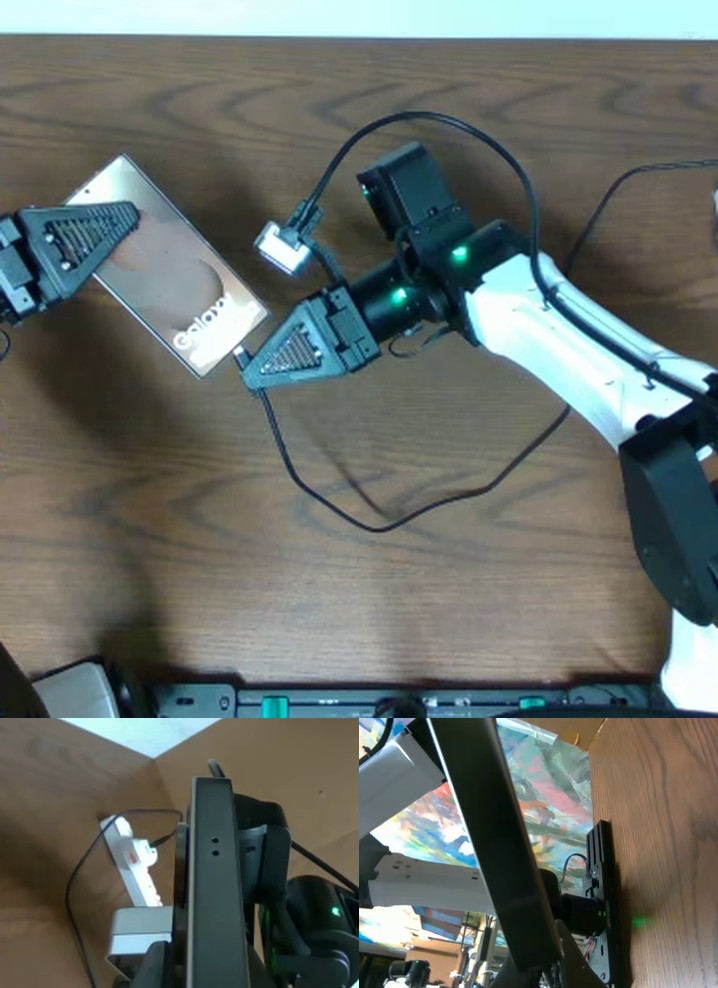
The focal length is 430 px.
(1) So how far is the spot at (112, 769) from the spot at (162, 810)? In millimeters, please. Use a full sentence.
Solution: The distance of the spot at (112, 769) from the spot at (162, 810) is about 215 millimetres.
(2) In this picture, how far from the camera is the spot at (112, 769)? In millimeters, please. Use a full sentence.
Solution: The spot at (112, 769) sits 921 millimetres from the camera.
(3) What's the distance between the spot at (329, 928) and the spot at (176, 781)? In millimeters, please. Use a full sentence.
Solution: distance from the spot at (329, 928) to the spot at (176, 781) is roughly 916 millimetres
(4) the spot at (51, 912) vs the spot at (176, 781), which is further away
Use a full sentence.
Solution: In this photo, of the spot at (51, 912) and the spot at (176, 781), the more distant one is the spot at (176, 781).
